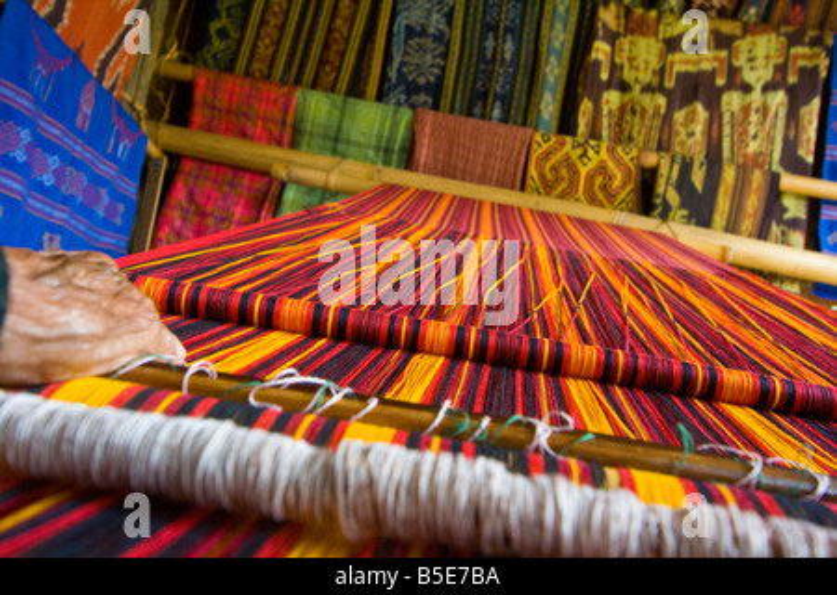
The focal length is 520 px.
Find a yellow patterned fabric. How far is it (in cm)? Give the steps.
Position in the image: (718, 196)
Endpoints: (657, 183), (785, 211)
Size in the image = sqrt((785 - 657)^2 + (211 - 183)^2) = 131 px
Physical size ≈ 33.7 cm
Depth = focal length * physical size / size in the image = 520 * 33.7 / 131 = 133.8 cm
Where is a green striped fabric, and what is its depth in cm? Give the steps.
Position in the image: (346, 138)
Endpoints: (285, 186), (408, 108)
Size in the image = sqrt((408 - 285)^2 + (186 - 108)^2) = 146 px
Physical size ≈ 38.8 cm
Depth = focal length * physical size / size in the image = 520 * 38.8 / 146 = 138.2 cm
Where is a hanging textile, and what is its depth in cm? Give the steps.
Position in the image: (224, 183)
Endpoints: (190, 238), (261, 80)
Size in the image = sqrt((261 - 190)^2 + (238 - 80)^2) = 173 px
Physical size ≈ 45.8 cm
Depth = focal length * physical size / size in the image = 520 * 45.8 / 173 = 137.7 cm
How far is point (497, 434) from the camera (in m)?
0.427
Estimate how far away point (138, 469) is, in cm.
40.2
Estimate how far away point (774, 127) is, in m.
1.438
